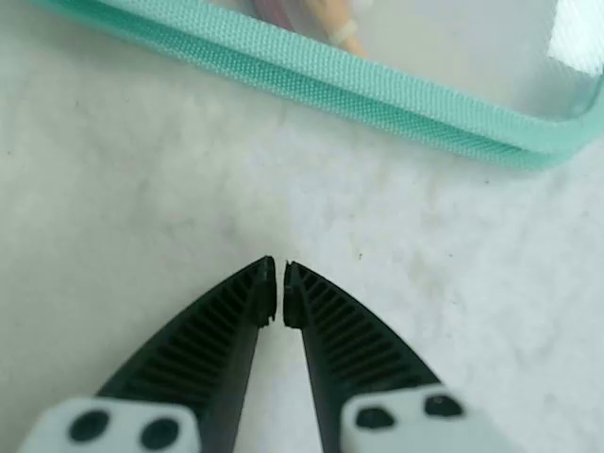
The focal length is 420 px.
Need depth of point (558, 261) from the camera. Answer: 17.8 cm
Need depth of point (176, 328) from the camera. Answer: 10.2 cm
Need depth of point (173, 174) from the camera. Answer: 16.5 cm
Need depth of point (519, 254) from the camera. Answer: 17.7 cm
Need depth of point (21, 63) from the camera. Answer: 16.4 cm
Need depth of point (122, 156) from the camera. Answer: 16.4 cm
